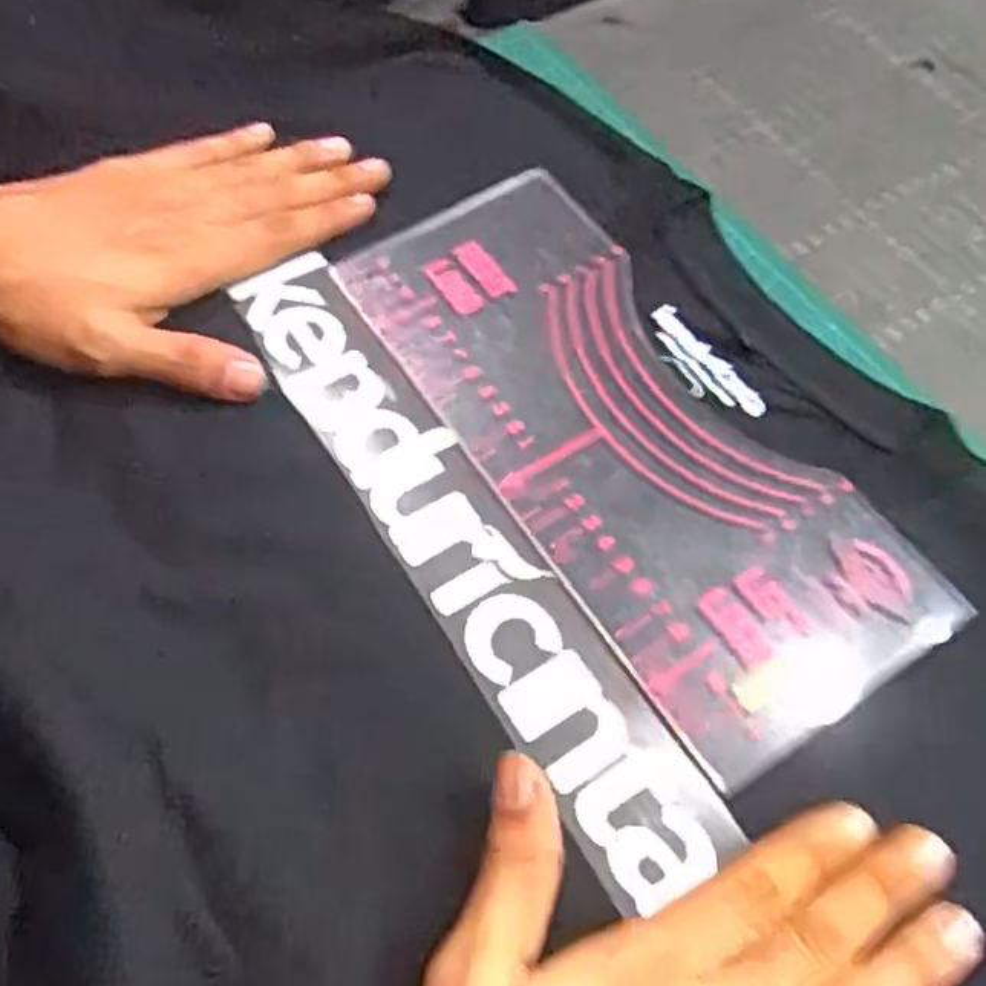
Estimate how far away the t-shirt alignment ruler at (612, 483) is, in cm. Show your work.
Opposite edges: (457, 203), (847, 714)
Actual size ≈ 25.4 cm
Size in the image = √((847 - 457)² + (714 - 203)²) = 643 px
Focal length ≈ 910 px
Depth = focal length · actual size / size in the image = 910 · 25.4 / 643 = 35.9 cm
